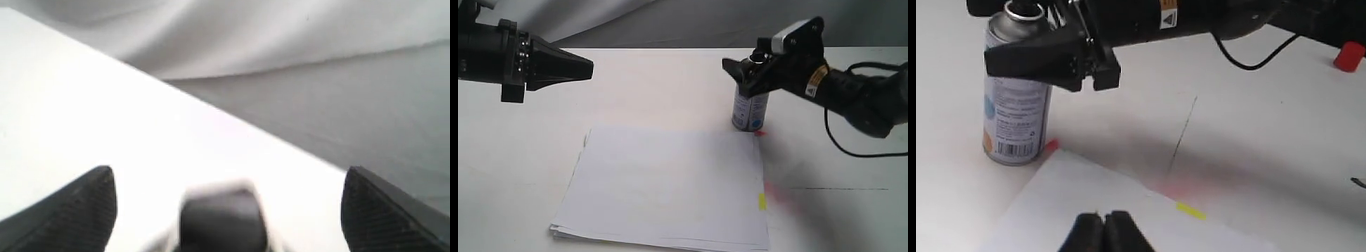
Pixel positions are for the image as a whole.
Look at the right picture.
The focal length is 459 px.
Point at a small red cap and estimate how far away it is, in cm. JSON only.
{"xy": [1349, 54], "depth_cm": 72.1}
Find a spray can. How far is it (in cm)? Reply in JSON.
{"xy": [1018, 116], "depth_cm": 39.7}
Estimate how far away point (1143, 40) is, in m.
0.369
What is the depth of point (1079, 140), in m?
0.489
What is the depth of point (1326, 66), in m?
0.722
